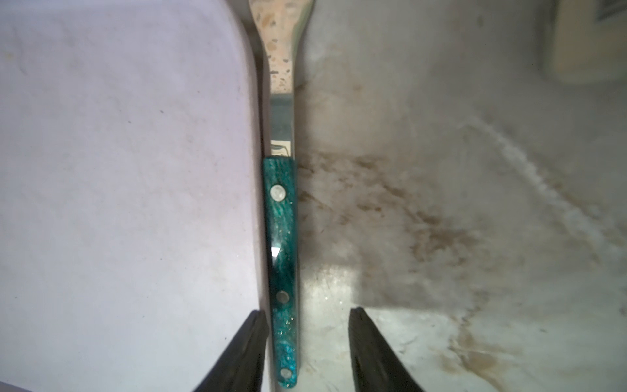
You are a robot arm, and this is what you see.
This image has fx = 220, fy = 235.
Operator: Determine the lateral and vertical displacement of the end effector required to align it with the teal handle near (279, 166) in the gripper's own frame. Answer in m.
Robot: 0.012m left, 0.061m up
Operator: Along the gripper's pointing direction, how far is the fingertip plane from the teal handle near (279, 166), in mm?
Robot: 13mm
